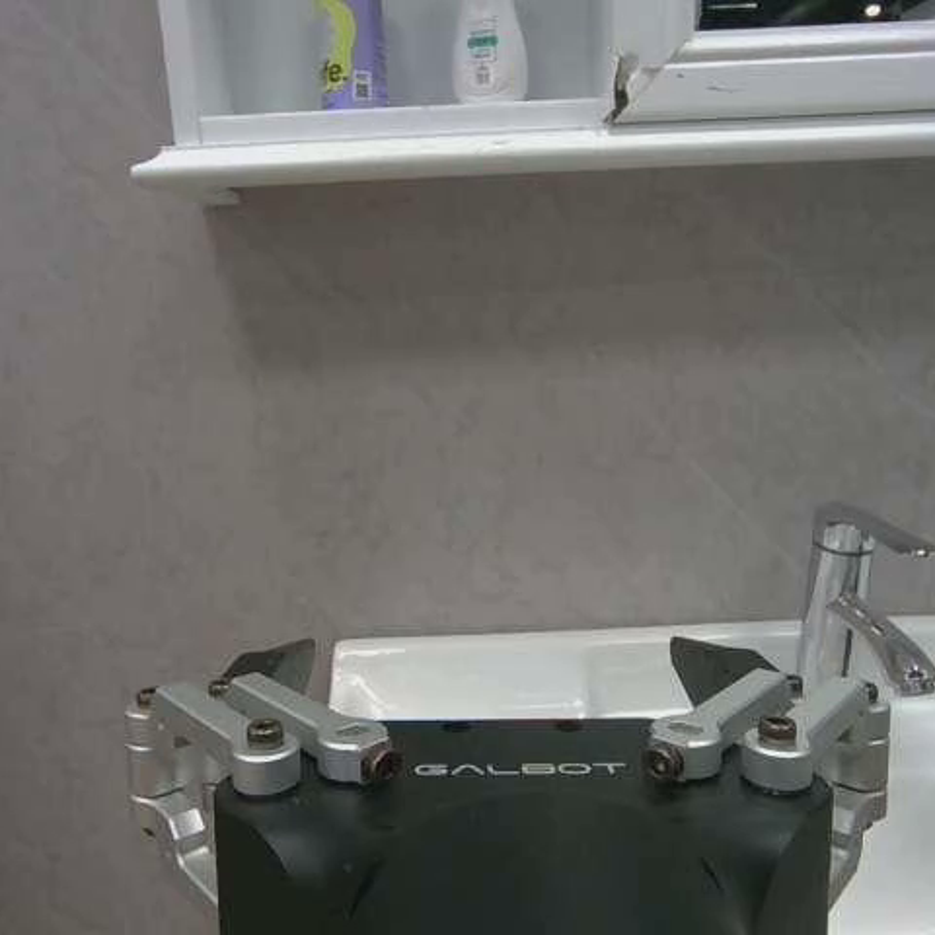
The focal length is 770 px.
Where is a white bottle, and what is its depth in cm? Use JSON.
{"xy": [487, 57], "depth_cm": 47.4}
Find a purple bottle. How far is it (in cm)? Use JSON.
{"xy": [355, 67], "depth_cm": 48.8}
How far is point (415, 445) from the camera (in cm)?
61.8
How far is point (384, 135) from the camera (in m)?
0.472
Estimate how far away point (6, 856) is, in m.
0.725
